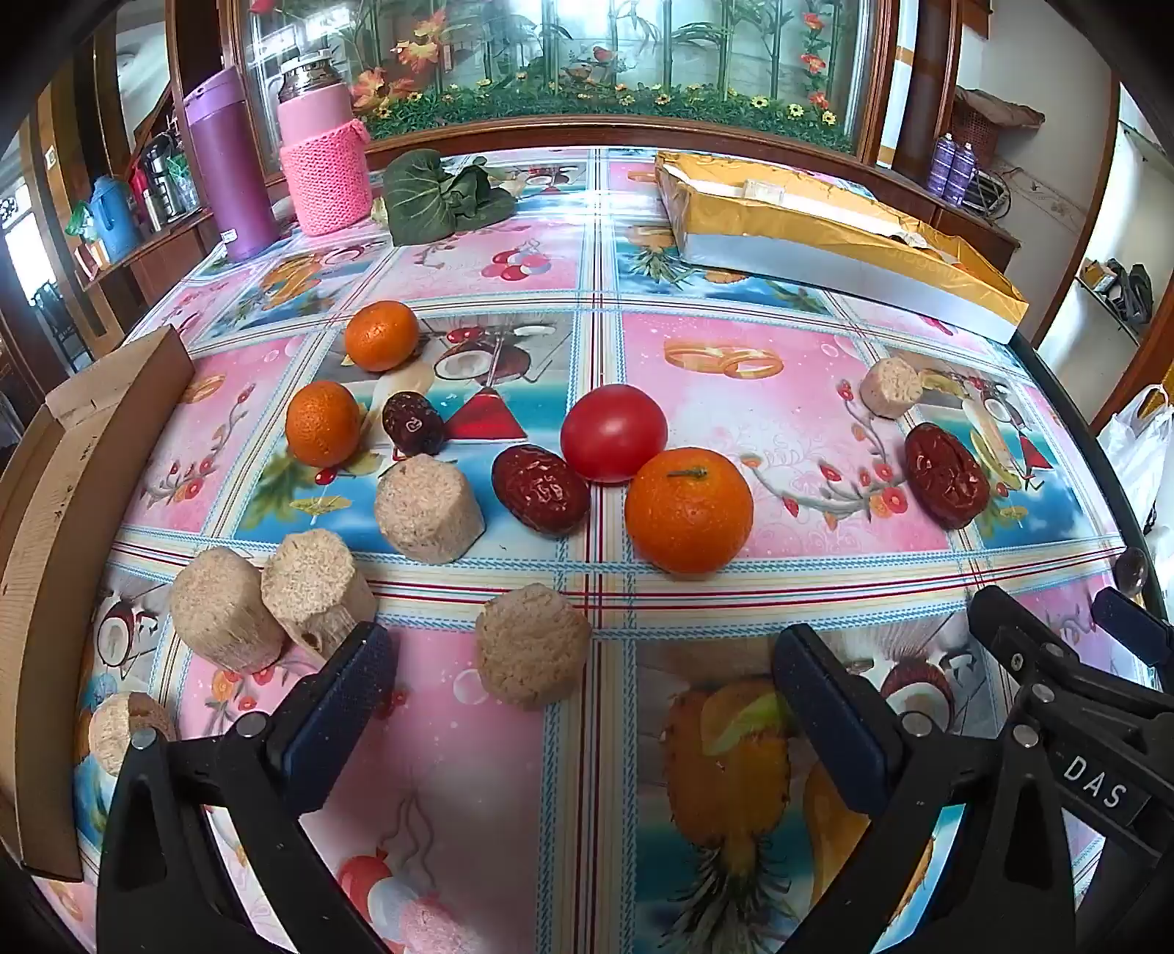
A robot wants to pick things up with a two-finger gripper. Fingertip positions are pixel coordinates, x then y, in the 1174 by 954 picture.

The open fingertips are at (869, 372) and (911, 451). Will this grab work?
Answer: No

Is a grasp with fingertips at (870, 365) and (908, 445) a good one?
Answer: No

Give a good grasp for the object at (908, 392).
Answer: [[838, 395], [928, 412]]

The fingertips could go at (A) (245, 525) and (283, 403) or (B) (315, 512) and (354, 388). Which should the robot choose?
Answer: B

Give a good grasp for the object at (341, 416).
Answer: [[278, 481], [390, 408]]

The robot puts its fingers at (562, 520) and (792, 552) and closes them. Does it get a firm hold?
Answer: Yes

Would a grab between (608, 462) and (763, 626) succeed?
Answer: No

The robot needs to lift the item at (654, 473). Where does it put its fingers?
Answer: [[590, 498], [775, 560]]

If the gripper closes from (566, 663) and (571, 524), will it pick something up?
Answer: No

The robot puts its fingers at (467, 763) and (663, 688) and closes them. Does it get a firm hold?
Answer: No

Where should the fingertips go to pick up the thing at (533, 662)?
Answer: [[441, 687], [630, 619]]

